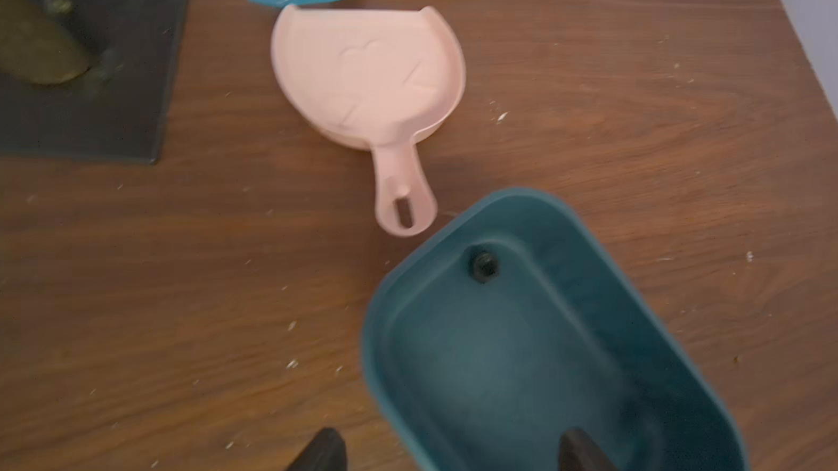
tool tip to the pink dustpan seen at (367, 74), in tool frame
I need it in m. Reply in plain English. Move the gripper 0.067m left, 0.063m up and 0.261m forward.
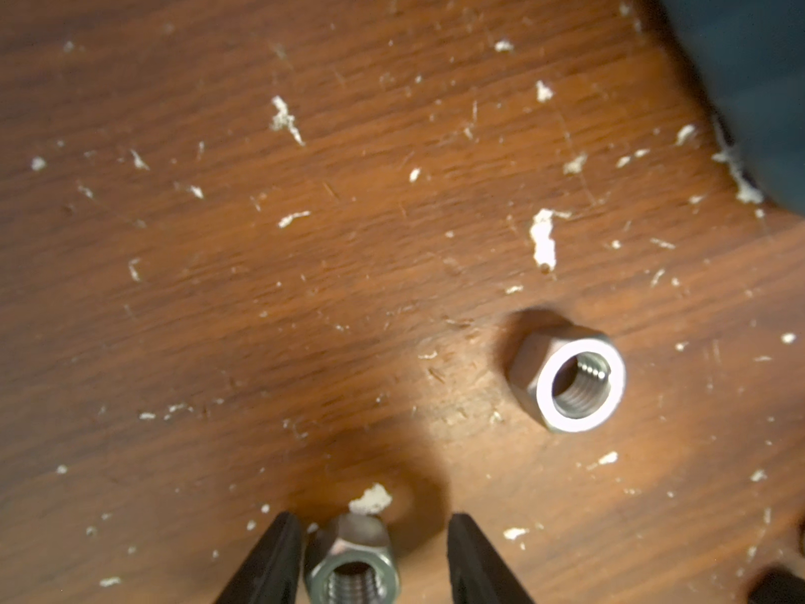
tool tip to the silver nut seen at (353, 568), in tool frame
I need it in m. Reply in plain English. Move the gripper 0.005m left, 0.013m down and 0.004m back.
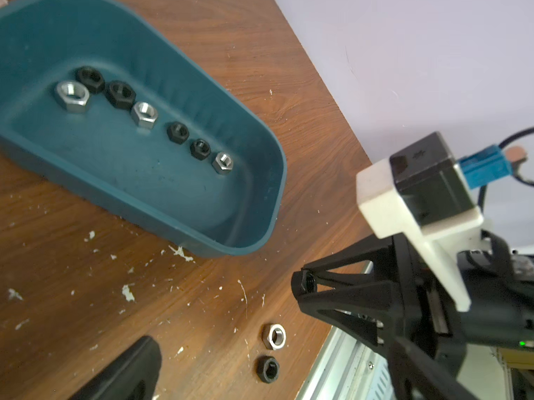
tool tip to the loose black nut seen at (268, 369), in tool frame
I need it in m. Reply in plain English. Move the gripper 0.002m left, 0.172m down and 0.092m forward.
